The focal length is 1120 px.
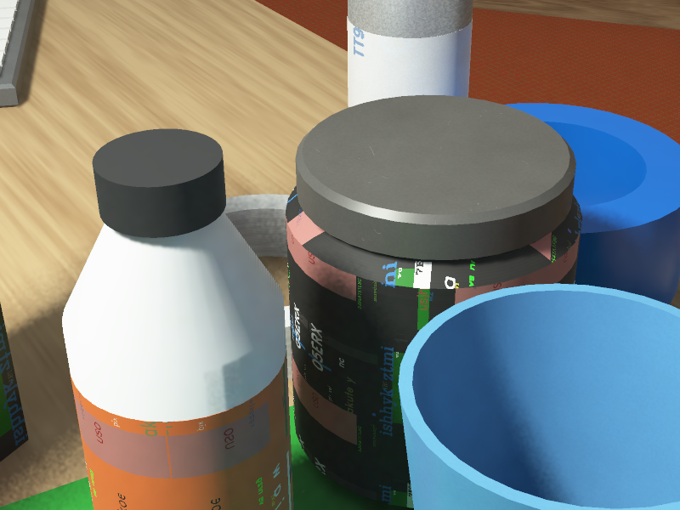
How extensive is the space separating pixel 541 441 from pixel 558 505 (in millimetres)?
81

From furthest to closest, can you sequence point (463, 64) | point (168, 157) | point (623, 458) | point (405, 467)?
1. point (463, 64)
2. point (405, 467)
3. point (623, 458)
4. point (168, 157)

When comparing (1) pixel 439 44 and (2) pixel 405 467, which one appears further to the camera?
(1) pixel 439 44

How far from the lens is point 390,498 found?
34.6 centimetres

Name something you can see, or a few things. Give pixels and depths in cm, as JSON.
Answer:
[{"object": "jar", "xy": [408, 254], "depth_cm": 30.3}]

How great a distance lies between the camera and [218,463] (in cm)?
27.5

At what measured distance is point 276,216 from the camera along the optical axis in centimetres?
47.8

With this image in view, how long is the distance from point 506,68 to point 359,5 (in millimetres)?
2185

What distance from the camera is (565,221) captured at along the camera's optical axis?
32.5cm

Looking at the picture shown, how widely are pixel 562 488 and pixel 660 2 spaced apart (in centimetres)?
268.1

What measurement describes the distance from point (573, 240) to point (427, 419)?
8.8 centimetres

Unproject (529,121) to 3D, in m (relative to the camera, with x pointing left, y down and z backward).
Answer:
(-0.059, -0.042, -0.346)

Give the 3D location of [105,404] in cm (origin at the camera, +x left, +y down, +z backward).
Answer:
(5.6, 3.6, -26.7)

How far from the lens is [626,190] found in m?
0.47

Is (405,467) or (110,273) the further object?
(405,467)

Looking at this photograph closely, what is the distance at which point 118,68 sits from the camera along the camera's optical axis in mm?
674

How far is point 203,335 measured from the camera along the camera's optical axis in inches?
10.19

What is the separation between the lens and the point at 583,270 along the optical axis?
1.356 feet
